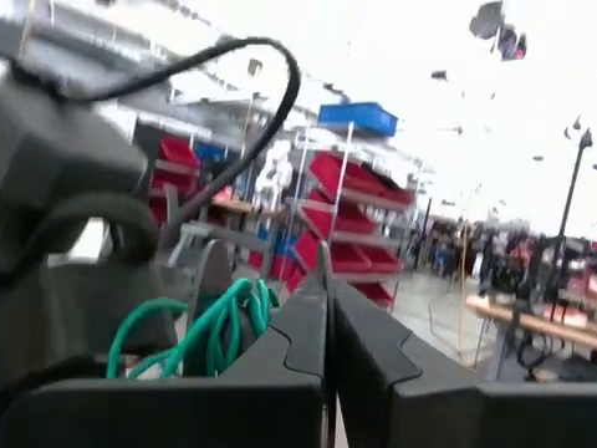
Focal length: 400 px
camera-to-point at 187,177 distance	14 feet
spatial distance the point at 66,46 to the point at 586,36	17 feet
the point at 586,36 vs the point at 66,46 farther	The point at 66,46
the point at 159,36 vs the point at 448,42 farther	The point at 159,36
